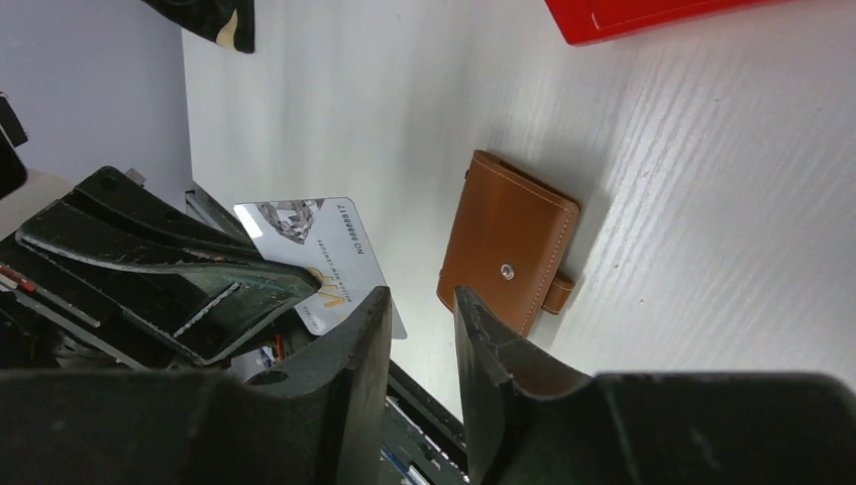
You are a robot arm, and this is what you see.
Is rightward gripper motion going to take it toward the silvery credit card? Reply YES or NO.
NO
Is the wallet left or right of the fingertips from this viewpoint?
right
